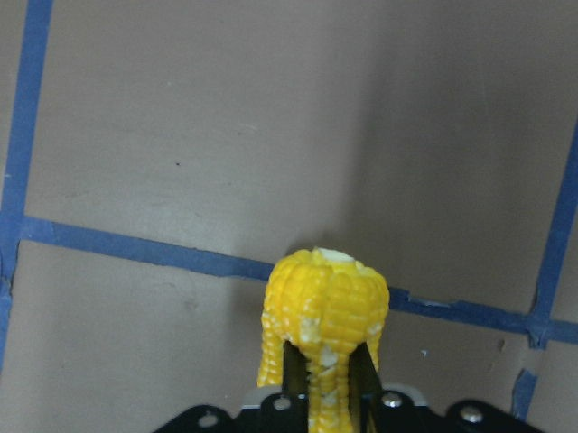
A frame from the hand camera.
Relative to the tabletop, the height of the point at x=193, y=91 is 0.0 cm.
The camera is 18.1 cm above the tabletop.
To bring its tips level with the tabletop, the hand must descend 2.7 cm.
